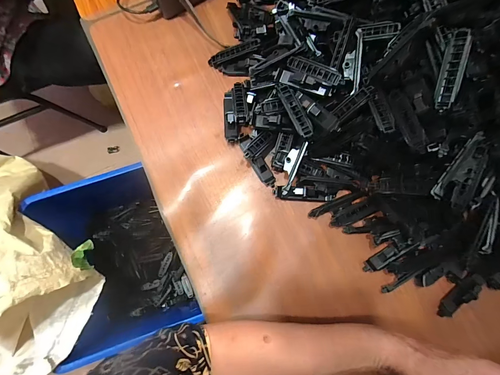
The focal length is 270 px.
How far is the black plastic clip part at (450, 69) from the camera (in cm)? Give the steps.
Opposite edges: (463, 28), (442, 110)
Actual size ≈ 8.2 cm
Apparent size = √((463 − 442)² + (110 − 28)²) = 85 px
Depth = focal length × actual size / apparent size = 270 × 8.2 / 85 = 26.0 cm
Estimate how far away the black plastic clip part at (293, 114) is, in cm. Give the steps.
Opposite edges: (280, 83), (308, 138)
Actual size ≈ 7.7 cm
Apparent size = √((308 − 280)² + (138 − 83)²) = 62 px
Depth = focal length × actual size / apparent size = 270 × 7.7 / 62 = 33.5 cm
